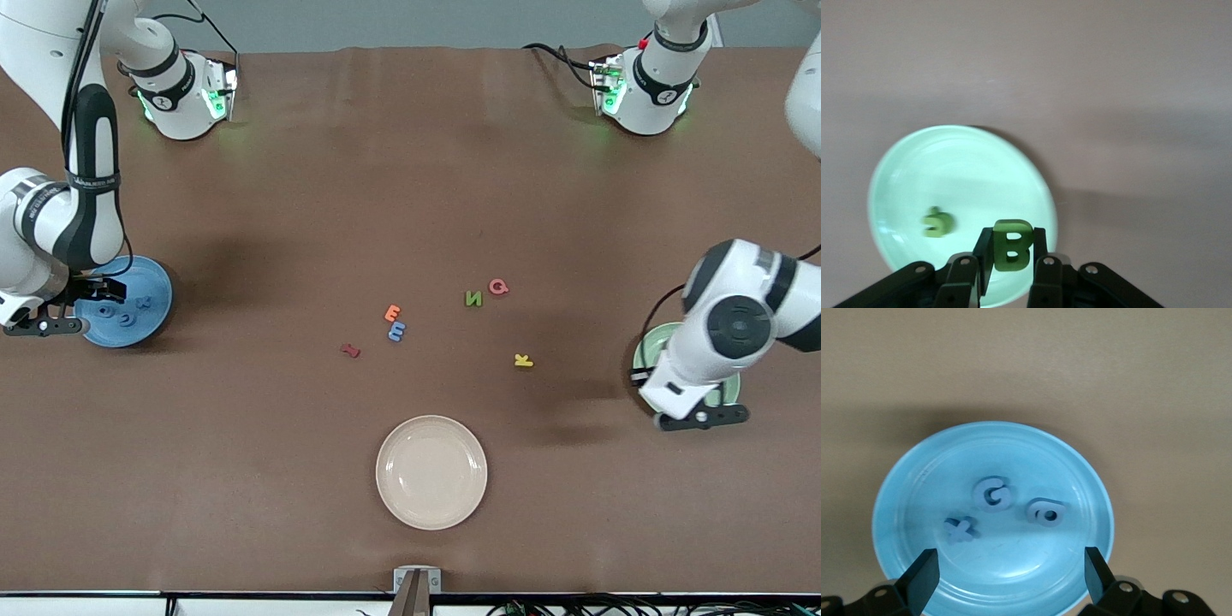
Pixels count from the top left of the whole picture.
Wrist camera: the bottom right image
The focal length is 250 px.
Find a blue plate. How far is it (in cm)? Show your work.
Position in the image: (918, 488)
Endpoints: (872, 518), (1112, 518)
Size in pixels = 1112 - 872 = 240 px
True size ≈ 19.2 cm
Depth = focal length × true size / size in pixels = 250 × 19.2 / 240 = 20.0 cm
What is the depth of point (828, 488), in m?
0.21
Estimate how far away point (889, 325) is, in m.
0.18
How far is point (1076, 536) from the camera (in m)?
0.23
